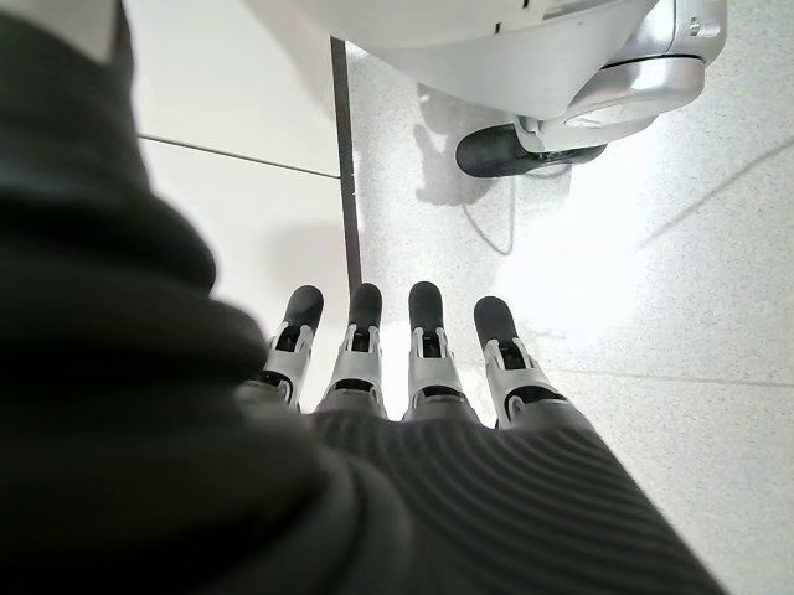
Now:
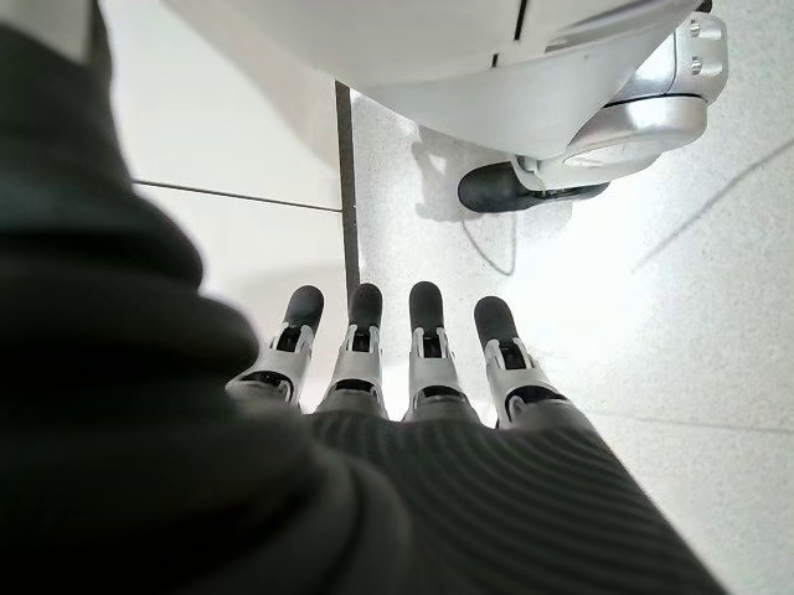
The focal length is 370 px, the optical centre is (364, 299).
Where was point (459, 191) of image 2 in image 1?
[457, 157]
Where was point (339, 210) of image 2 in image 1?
[338, 176]
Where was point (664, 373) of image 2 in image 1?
[656, 331]
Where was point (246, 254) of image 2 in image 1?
[249, 217]
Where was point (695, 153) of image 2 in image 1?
[691, 112]
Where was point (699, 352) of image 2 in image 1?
[690, 310]
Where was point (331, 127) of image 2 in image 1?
[329, 91]
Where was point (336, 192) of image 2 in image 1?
[335, 158]
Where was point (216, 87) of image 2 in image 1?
[214, 46]
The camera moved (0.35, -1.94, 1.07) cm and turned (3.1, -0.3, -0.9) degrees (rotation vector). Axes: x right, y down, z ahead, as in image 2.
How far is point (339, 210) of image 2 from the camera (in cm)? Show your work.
In image 1: (338, 176)
Lens distortion: small
Without the rotation = (338, 176) rotated by (-3.1, 0.3, 0.9) degrees = (342, 198)
Shift in y = 198 - 210 = -12 px
Pixels from centre = 198 - 299 = -101 px
Depth = (focal length * move down - pixels from centre * move ahead) / shift = (370 * (-1.94) - (-101) * 1.07) / (-12) = (-717.8 - (-108.07)) / (-12) = -609.73 / (-12) = 50.8 cm
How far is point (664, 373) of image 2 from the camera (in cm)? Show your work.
In image 1: (656, 331)
Lens distortion: small
Without the rotation = (656, 331) rotated by (-3.1, 0.3, 0.9) degrees = (660, 356)
Shift in y = 356 - 373 = -17 px
Pixels from centre = 356 - 299 = 57 px
Depth = (focal length * move down - pixels from centre * move ahead) / shift = (370 * (-1.94) - 57 * 1.07) / (-17) = (-717.8 - 60.99) / (-17) = -778.79 / (-17) = 45.8 cm
